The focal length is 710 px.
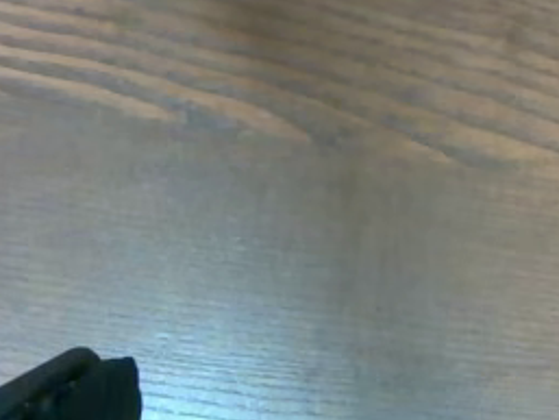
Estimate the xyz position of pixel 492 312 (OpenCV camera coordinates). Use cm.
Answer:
(10.7, 5.3, 35.0)

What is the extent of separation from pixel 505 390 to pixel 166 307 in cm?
16.9

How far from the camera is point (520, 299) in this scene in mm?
350

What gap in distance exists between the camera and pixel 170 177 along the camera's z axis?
0.35 m

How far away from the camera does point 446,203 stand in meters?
0.35

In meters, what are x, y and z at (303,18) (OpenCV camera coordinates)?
(0.012, -0.094, 0.350)

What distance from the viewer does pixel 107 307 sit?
1.143ft

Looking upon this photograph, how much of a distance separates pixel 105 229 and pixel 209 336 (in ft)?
0.22

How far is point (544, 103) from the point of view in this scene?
351mm

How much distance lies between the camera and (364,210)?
0.35 m

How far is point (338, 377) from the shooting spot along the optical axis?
34.9 cm

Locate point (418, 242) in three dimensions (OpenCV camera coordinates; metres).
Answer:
(0.069, 0.017, 0.350)

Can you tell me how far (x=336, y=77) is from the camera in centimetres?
35.0

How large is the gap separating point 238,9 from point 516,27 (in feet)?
0.47

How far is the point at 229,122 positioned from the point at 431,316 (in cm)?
13.6

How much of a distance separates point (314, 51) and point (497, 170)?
0.362 ft

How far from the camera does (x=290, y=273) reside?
349mm

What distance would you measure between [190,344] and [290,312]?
0.153 feet
